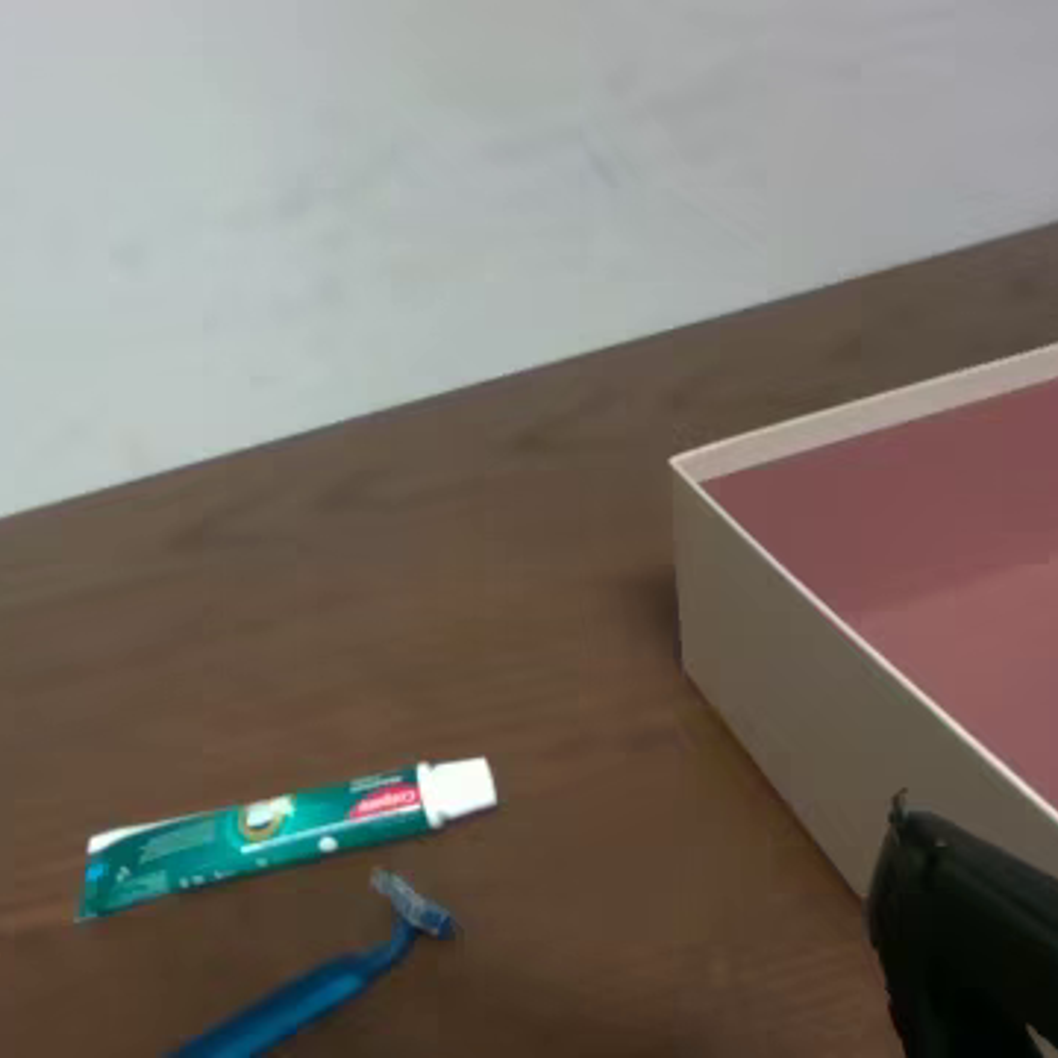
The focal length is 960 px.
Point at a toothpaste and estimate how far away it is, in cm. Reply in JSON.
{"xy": [166, 856], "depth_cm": 32.2}
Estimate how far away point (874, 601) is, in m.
0.36
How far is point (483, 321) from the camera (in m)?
0.61
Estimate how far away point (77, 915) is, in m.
0.32
